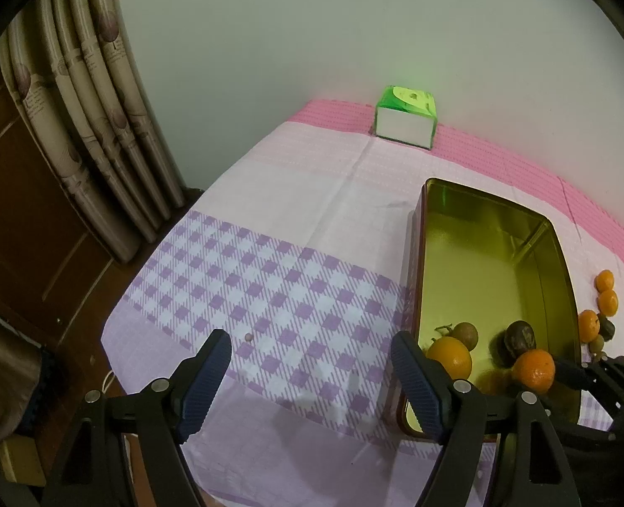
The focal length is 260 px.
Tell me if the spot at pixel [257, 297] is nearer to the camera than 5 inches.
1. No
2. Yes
1
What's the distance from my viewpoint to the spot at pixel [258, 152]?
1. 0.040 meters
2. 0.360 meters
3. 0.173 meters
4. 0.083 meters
2
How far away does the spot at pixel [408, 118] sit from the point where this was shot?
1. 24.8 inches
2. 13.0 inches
2
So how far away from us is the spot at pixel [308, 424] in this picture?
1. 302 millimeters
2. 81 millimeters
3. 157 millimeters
3
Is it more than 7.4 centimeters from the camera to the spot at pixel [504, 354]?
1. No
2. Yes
2
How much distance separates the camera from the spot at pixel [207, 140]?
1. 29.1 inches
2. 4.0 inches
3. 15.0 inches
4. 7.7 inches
1
